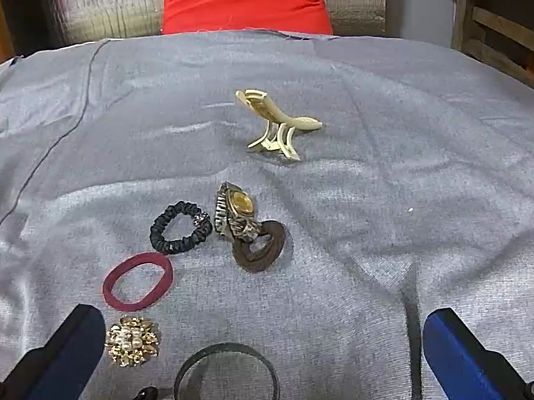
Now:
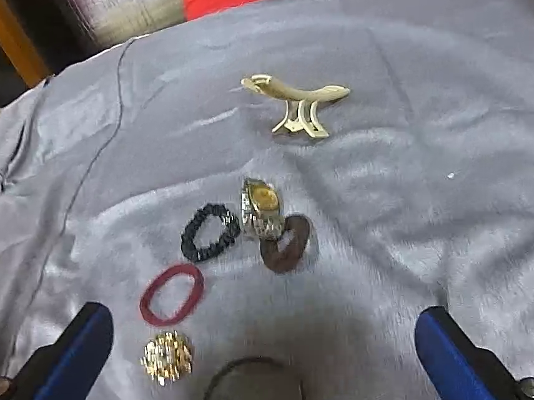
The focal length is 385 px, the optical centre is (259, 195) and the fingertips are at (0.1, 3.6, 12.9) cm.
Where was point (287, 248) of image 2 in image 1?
[262, 250]
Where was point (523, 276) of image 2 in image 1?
[479, 292]
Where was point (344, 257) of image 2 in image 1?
[319, 263]
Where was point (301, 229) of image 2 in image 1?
[278, 235]
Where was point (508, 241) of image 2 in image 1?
[464, 265]
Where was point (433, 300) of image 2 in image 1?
[401, 305]
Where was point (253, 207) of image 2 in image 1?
[230, 209]
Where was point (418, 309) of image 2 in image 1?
[391, 312]
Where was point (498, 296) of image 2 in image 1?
[458, 306]
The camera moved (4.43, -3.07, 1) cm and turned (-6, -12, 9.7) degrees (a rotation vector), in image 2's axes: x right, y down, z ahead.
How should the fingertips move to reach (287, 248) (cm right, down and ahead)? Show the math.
Match in image 1: (262, 250)
Lens distortion: small
Without the rotation = (262, 250) rotated by (6, 12, -9.7) degrees = (349, 202)
Shift in x = 349 − 287 = 62 px
Pixels from centre = 349 − 259 = 90 px
Depth = (focal length × move right − pixels from centre × move ahead) / shift = (385 × 4.43 − 90 × 1) / 62 = (1705.55 − 90) / 62 = 1615.55 / 62 = 26.1 cm
Right of the camera = (x − centre x) × depth / focal length = (287 − 259) × 26.1 / 385 = 1.9 cm
Down from the camera = (y − centre y) × depth / focal length = (248 − 195) × 26.1 / 385 = 3.6 cm
From the fingertips = (right, down, depth) − fingertips = (1.9, 3.6, 26.1) − (0.1, 3.6, 12.9) = (1.8, 0.0, 13.2) cm
Is that point where the fingertips would close? no
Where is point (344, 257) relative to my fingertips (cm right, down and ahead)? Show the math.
Match in image 1: (319, 263)
Lens distortion: small
Without the rotation = (319, 263) rotated by (6, 12, -9.7) degrees = (412, 206)
Shift in x = 412 − 344 = 68 px
Pixels from centre = 412 − 259 = 153 px
Depth = (focal length × move right − pixels from centre × move ahead) / shift = (385 × 4.43 − 153 × 1) / 68 = (1705.55 − 153) / 68 = 1552.55 / 68 = 22.8 cm
Right of the camera ≈ 5.2 cm
Down from the camera ≈ 3.8 cm
From the fingertips = (right, down, depth) − fingertips = (5.2, 3.8, 22.8) − (0.1, 3.6, 12.9) = (5.1, 0.2, 9.9) cm
Is that point where the fingertips would close? no
